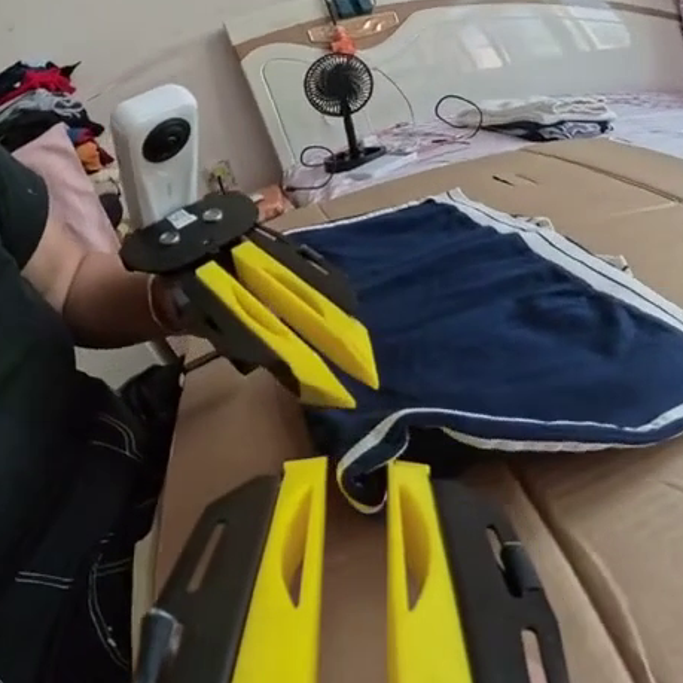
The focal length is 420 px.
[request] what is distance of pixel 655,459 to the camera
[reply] That's 27.8 centimetres.
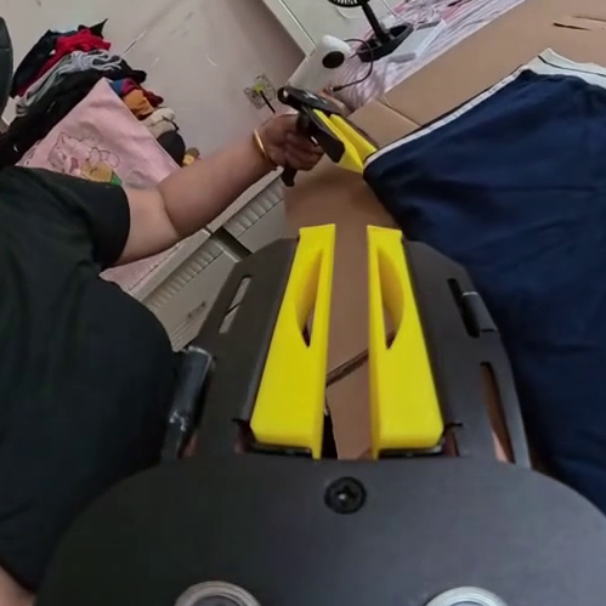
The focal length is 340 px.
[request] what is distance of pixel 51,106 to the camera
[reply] That's 119.3 centimetres.
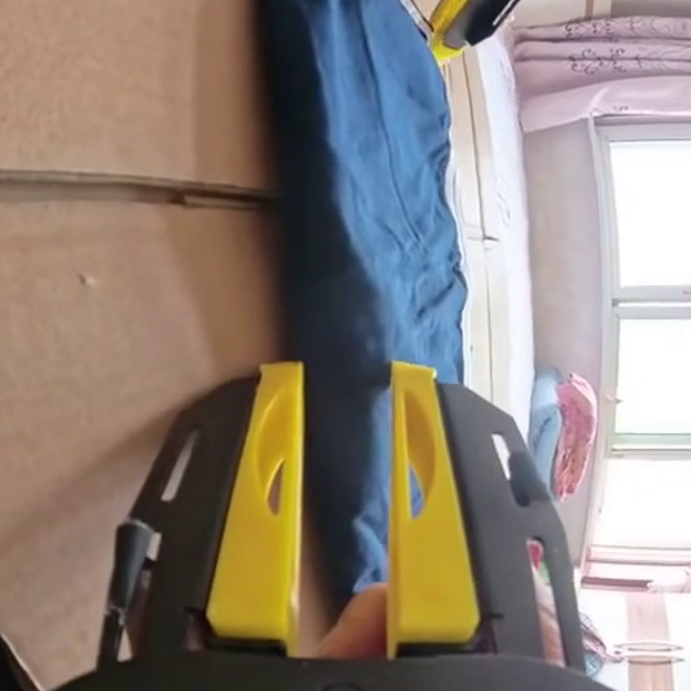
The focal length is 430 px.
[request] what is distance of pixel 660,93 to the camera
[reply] That's 238.7 centimetres.
